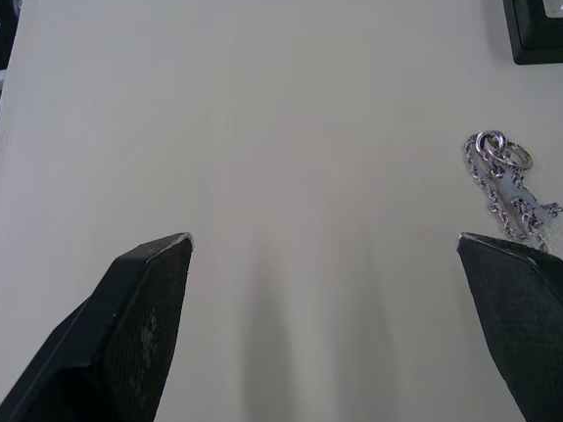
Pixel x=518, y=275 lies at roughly 0.07 m from the camera.
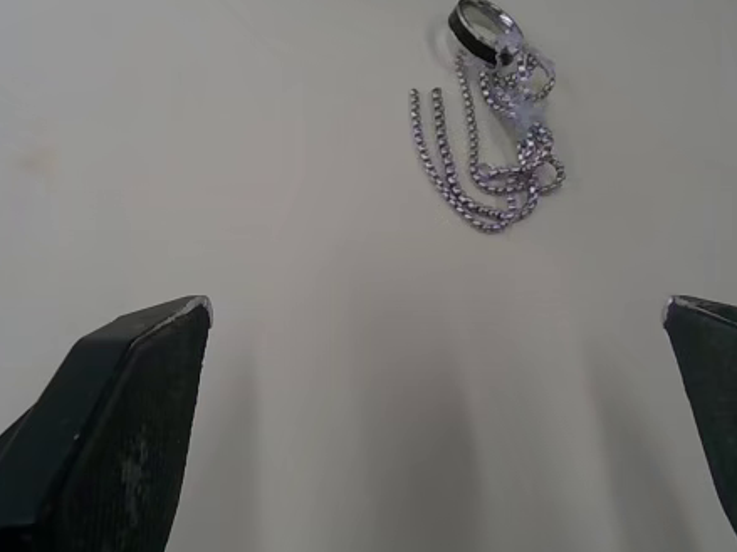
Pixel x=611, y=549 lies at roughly 0.14 m from the camera.
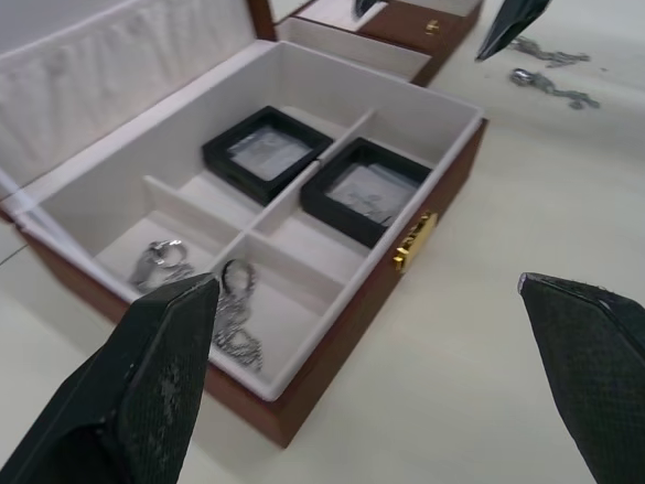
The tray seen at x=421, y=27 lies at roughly 0.41 m from the camera.
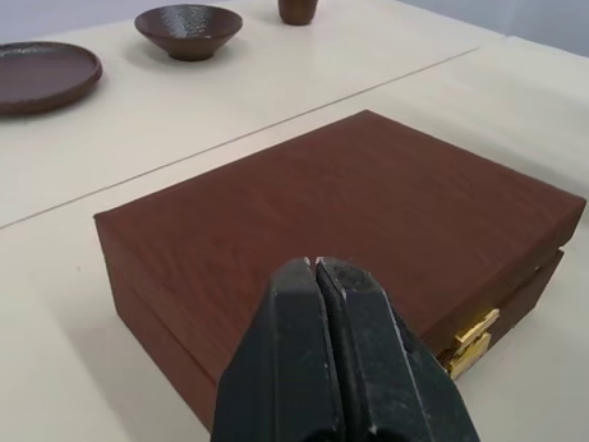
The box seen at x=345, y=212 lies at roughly 0.27 m from the camera.
